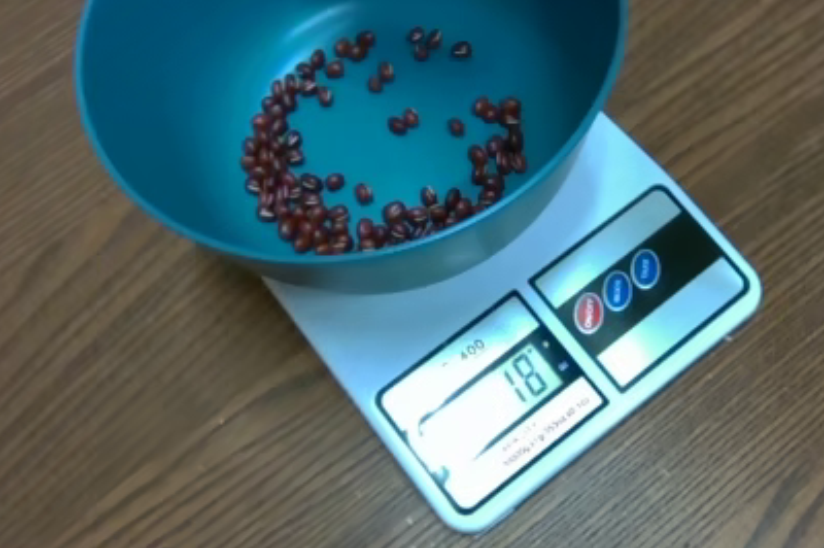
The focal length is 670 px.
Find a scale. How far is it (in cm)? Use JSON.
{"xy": [495, 363], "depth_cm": 25.0}
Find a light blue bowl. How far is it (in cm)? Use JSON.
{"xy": [184, 52], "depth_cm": 24.0}
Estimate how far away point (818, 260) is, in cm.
27.6
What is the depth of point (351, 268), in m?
0.18
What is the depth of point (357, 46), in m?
0.28
